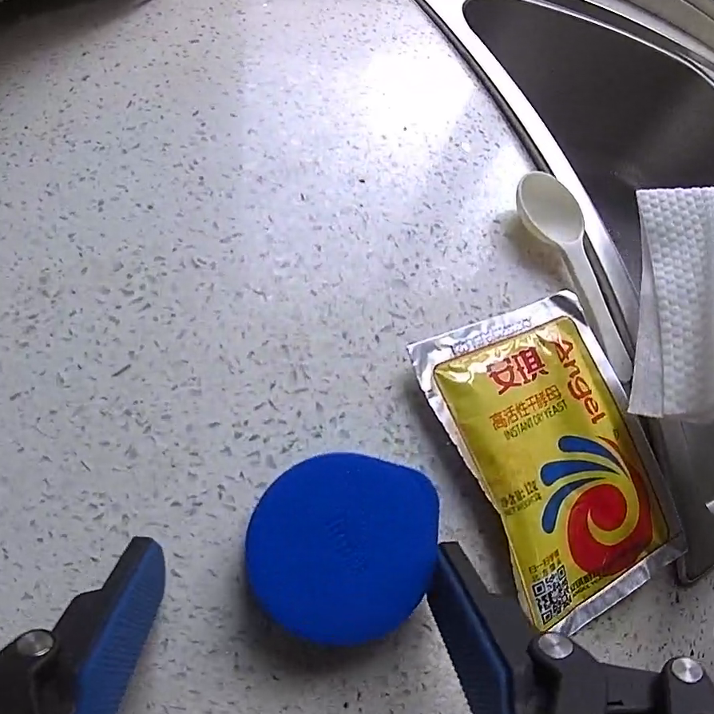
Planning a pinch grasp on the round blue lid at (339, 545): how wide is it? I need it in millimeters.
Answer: 43
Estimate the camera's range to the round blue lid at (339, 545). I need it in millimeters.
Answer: 105
